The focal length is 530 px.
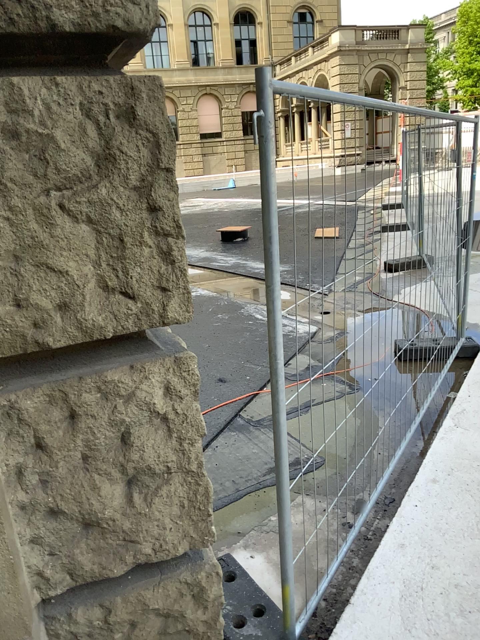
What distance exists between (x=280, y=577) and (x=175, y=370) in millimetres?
1134

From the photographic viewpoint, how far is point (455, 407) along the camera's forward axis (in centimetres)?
350

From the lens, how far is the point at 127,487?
1072mm

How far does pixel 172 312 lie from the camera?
3.32 feet

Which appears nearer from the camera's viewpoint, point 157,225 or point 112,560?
point 157,225

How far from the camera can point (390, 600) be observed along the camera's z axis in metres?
1.87

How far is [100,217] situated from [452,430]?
9.16 feet

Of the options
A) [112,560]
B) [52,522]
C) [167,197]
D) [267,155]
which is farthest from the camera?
[267,155]

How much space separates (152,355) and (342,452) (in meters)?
2.44

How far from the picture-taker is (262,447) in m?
3.41

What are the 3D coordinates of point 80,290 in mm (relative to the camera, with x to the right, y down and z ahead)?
(-284, -50, 938)

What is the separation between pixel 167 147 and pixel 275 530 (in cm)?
215

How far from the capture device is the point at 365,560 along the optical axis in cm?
231

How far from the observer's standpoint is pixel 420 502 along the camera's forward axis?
2424 millimetres

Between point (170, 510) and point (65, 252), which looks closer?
point (65, 252)

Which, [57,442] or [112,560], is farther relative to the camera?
[112,560]

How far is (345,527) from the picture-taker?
2650 mm

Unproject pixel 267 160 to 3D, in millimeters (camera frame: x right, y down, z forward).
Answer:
(67, -402, 1353)

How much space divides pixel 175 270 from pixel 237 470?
2.39 meters

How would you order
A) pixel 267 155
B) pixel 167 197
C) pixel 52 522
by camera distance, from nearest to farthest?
1. pixel 167 197
2. pixel 52 522
3. pixel 267 155

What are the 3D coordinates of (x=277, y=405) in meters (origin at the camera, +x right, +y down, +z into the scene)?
(0.11, 0.26, 1.58)

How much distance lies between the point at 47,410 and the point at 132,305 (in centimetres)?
25

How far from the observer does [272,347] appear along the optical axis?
1.50m
